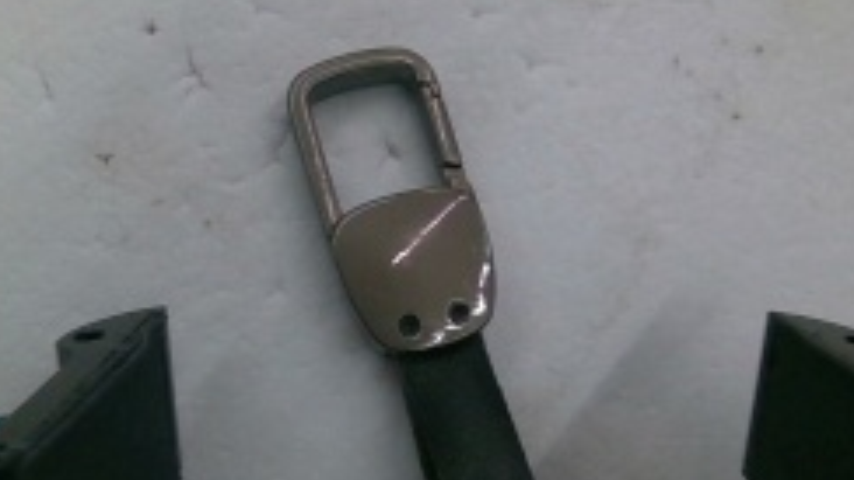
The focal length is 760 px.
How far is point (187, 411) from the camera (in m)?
0.10
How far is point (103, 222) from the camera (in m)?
0.10
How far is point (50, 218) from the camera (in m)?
0.10
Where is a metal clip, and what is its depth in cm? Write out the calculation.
Position in the image: (411, 243)
Opposite edges: (347, 54), (443, 343)
Span in the image = √((443 − 347)² + (343 − 54)²) = 305 px
True span ≈ 4.2 cm
Distance = focal length × true span / span in the image = 760 × 4.2 / 305 = 10.5 cm
